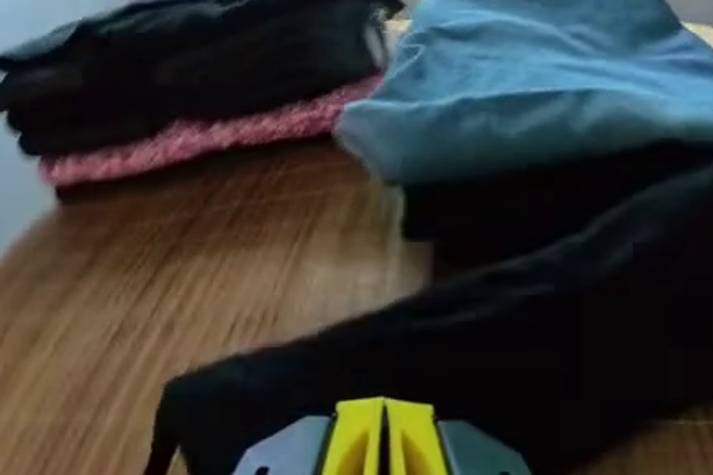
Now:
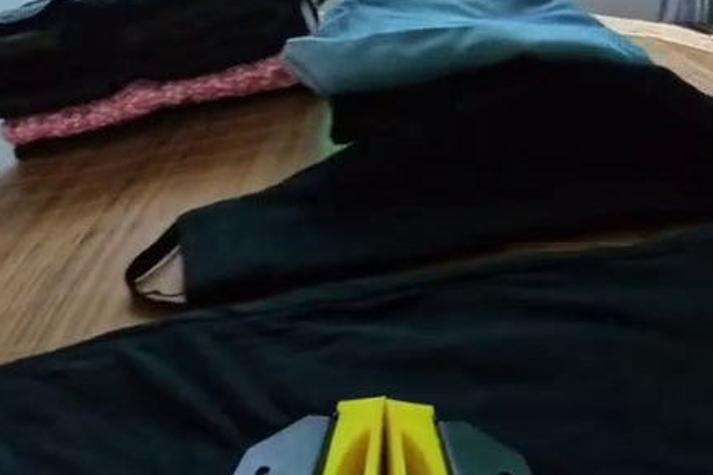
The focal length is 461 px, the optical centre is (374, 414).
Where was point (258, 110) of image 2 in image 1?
[317, 159]
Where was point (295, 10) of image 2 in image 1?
[358, 38]
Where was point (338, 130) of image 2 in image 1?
[412, 226]
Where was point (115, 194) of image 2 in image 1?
[151, 272]
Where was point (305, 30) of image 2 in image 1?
[371, 67]
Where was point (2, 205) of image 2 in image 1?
[36, 264]
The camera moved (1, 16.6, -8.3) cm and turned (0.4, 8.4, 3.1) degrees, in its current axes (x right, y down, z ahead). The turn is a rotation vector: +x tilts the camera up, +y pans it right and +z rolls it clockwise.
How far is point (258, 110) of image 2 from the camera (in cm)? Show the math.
In image 1: (317, 159)
Lens distortion: too large to triangulate
Depth by eye ≈ 72.0 cm
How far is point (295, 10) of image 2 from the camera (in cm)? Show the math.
In image 1: (358, 38)
Lens distortion: too large to triangulate
Depth by eye ≈ 61.4 cm
